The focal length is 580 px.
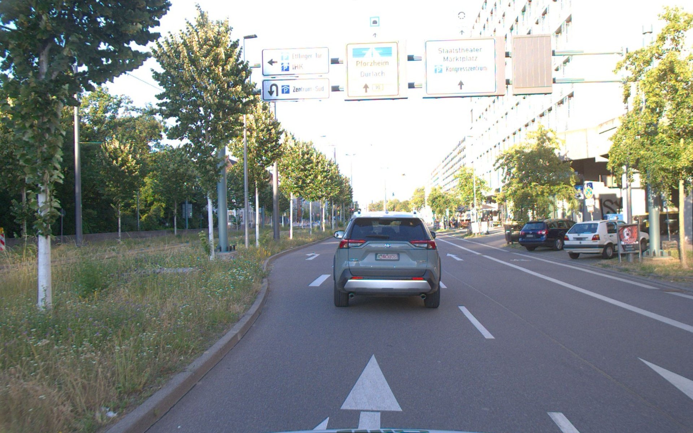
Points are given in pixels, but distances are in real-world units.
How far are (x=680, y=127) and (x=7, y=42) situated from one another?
615 inches

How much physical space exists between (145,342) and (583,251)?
19307 millimetres

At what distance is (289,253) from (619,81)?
52.0 feet

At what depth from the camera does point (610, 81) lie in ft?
65.9

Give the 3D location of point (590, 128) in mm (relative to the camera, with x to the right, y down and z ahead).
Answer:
(15068, -5072, 36836)

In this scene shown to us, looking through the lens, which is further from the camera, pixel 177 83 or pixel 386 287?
pixel 177 83

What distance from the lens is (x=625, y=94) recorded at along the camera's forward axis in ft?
56.9

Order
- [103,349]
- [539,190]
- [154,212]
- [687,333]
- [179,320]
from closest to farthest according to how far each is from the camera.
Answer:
[103,349] → [179,320] → [687,333] → [539,190] → [154,212]

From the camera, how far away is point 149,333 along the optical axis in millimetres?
5796

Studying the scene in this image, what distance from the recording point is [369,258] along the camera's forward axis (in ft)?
29.2

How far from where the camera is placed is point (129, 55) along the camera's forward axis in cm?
795

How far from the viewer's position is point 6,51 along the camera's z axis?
731 cm

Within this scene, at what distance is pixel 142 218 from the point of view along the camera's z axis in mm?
74528

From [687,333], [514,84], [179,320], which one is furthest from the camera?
[514,84]

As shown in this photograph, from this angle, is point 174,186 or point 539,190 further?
point 174,186

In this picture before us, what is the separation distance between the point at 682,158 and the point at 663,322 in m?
7.90

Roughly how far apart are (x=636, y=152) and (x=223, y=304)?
13281mm

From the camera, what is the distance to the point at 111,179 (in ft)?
122

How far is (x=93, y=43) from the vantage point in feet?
25.4

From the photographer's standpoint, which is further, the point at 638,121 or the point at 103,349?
the point at 638,121

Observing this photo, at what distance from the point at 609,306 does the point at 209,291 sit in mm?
7201

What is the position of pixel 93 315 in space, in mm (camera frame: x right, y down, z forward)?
(-2935, 1103, 6607)

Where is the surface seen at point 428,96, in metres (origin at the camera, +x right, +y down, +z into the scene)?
(2.60, -3.78, 19.94)
